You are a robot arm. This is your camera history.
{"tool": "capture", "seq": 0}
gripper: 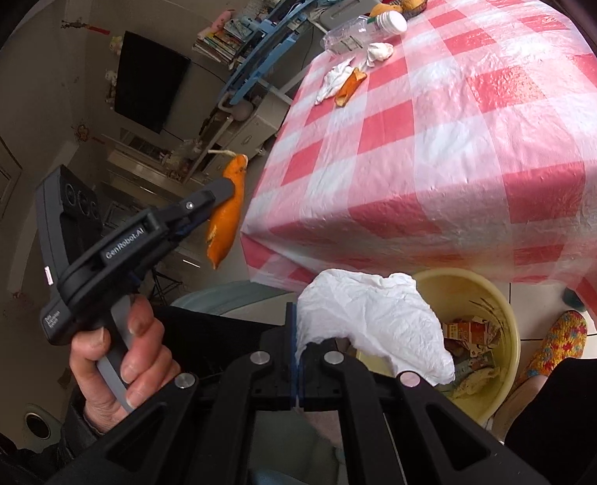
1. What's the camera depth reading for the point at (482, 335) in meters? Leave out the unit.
0.312
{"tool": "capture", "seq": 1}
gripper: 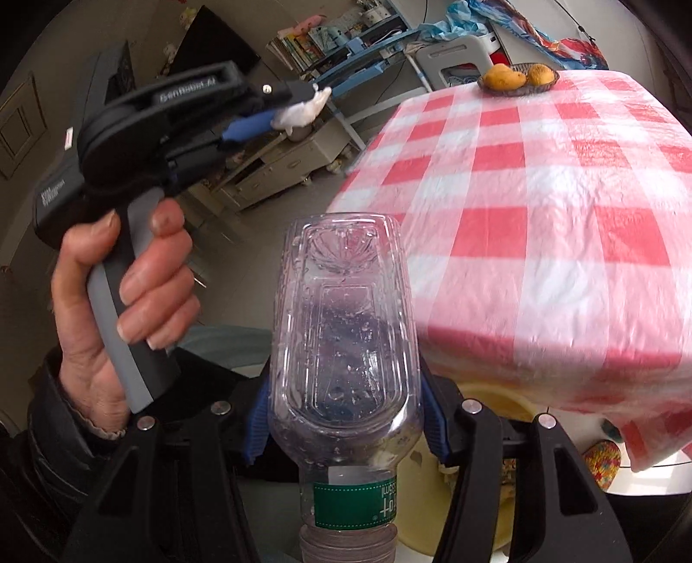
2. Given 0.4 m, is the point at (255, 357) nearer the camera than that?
nope
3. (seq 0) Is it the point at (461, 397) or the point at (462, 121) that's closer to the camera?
point at (462, 121)
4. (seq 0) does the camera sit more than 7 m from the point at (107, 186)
nope
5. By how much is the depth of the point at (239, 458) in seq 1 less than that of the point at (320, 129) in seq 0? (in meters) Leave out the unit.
0.209
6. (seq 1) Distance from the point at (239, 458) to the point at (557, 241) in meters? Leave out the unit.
0.197
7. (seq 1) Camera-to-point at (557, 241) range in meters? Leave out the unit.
0.129
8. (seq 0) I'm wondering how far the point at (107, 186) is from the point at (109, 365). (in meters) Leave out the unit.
5.359
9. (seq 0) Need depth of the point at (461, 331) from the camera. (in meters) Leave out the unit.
0.338
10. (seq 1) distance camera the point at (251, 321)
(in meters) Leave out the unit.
1.213
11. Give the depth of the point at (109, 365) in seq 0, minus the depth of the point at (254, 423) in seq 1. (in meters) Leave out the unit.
0.033
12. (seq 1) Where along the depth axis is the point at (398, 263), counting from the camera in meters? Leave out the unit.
0.114
